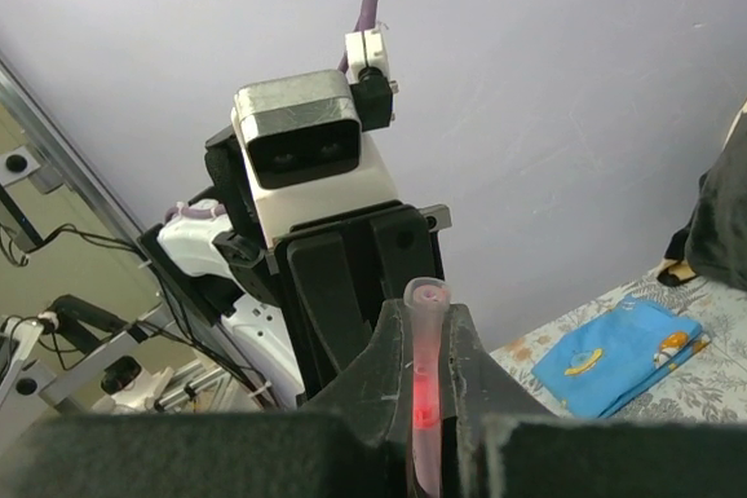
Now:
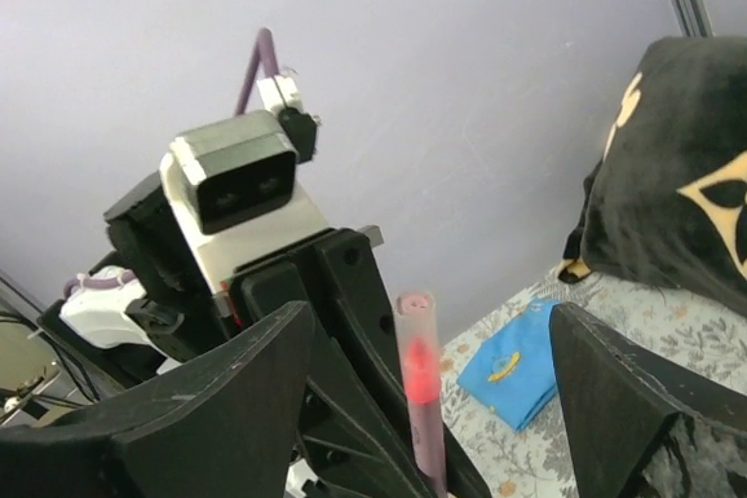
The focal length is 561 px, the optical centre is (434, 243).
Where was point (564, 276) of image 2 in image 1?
[664, 277]
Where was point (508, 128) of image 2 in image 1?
[620, 113]
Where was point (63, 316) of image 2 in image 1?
[160, 239]
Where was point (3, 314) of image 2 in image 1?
[121, 242]
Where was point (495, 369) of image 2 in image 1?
[574, 363]
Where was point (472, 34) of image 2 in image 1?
[590, 8]
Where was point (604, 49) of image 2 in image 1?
[739, 34]
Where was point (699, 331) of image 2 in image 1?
out of view
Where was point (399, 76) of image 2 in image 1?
[509, 49]
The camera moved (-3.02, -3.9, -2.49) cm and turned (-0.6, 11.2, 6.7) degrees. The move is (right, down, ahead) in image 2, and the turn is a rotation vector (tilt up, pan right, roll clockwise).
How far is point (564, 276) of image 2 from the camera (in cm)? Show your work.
In image 1: (664, 277)
Lens distortion: small
Corrected for the turn = (664, 277) rotated by (0.6, -11.2, -6.7) degrees = (546, 250)
Shift in y = 250 - 276 = -26 px
Pixels from centre = 250 - 243 = 7 px
Depth = (focal length * move down - pixels from centre * move ahead) / shift = (561 * (-3.9) - 7 * (-2.49)) / (-26) = (-2187.9 - (-17.43)) / (-26) = -2170.47 / (-26) = 83.5 cm
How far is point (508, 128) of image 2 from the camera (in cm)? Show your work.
In image 1: (620, 113)
Lens distortion: small
Corrected for the turn = (620, 113) rotated by (0.6, -11.2, -6.7) degrees = (489, 98)
Shift in y = 98 - 128 = -30 px
Pixels from centre = 98 - 243 = -145 px
Depth = (focal length * move down - pixels from centre * move ahead) / shift = (561 * (-3.9) - (-145) * (-2.49)) / (-30) = (-2187.9 - 361.05) / (-30) = -2548.95 / (-30) = 85.0 cm
